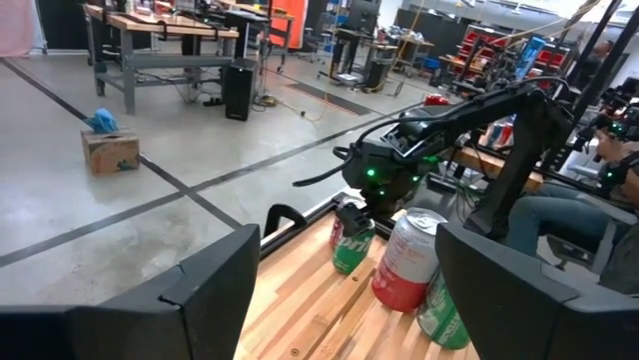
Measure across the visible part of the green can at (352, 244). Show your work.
Real size: about 5.9 cm
Edge pixels: (340, 238), (366, 251)
Size in pixels = sqrt((366 - 340)^2 + (251 - 238)^2) = 29 px
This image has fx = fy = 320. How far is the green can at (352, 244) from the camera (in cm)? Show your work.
Depth = focal length * real size / size in pixels = 320 * 5.9 / 29 = 65.1 cm
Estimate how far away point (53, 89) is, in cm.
334.6
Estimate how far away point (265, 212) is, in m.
2.305
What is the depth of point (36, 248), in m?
1.596
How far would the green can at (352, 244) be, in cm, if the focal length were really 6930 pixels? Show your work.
Depth = focal length * real size / size in pixels = 6930 * 5.9 / 29 = 1409.9 cm
